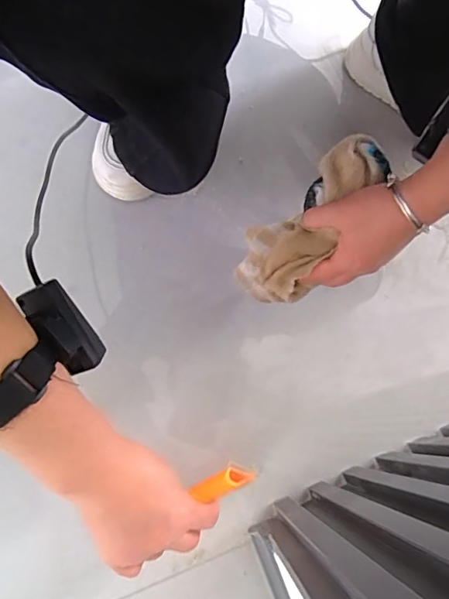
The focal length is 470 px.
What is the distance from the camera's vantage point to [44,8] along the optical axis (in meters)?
0.21

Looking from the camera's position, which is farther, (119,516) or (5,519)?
(5,519)

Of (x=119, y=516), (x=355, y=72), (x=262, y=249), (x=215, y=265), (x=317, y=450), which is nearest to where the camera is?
(x=119, y=516)

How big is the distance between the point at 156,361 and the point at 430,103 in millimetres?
402

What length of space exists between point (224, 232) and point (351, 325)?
0.19 meters

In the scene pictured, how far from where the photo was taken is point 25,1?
204 millimetres

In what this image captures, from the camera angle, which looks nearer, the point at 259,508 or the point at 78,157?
the point at 259,508

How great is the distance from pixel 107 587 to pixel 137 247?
367mm

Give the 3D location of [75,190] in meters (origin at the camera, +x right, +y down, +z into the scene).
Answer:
(-0.198, -0.144, 0.621)

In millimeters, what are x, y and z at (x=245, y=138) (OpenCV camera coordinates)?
(27, -211, 612)

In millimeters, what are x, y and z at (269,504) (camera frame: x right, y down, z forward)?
(48, 215, 491)

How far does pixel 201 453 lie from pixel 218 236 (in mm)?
254

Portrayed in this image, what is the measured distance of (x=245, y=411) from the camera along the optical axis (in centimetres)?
52.0

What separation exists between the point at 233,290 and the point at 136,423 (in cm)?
18.6

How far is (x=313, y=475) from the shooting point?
1.652 ft

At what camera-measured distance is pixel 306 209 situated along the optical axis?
44.5cm

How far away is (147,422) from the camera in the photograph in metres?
0.50

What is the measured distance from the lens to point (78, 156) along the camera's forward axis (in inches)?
24.12

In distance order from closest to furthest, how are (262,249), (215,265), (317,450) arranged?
(262,249) → (317,450) → (215,265)

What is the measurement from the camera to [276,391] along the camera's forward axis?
0.53 m

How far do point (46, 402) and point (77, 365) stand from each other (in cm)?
5.3

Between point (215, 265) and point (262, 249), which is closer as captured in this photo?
point (262, 249)

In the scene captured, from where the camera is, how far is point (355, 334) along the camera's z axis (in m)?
0.55
